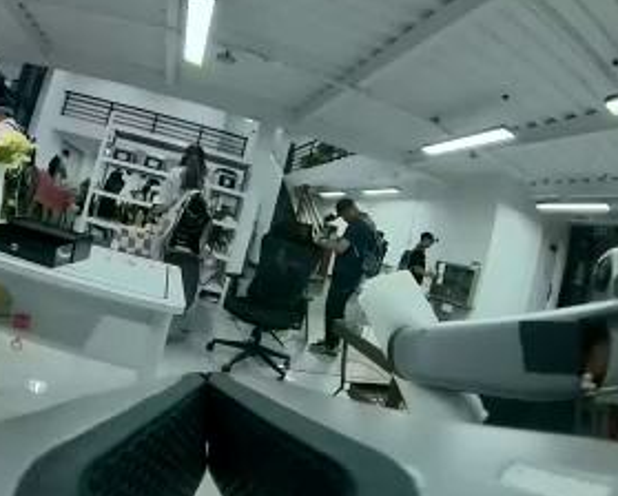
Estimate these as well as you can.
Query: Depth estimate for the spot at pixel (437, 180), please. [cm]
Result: 616.6 centimetres
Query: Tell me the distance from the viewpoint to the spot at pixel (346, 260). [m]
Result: 3.304 metres
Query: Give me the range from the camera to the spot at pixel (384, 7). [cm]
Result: 231.5 centimetres
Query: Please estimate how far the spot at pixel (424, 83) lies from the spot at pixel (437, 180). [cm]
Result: 306.3 centimetres
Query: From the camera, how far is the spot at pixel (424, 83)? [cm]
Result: 335.0 centimetres
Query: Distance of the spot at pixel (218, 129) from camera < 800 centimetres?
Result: yep
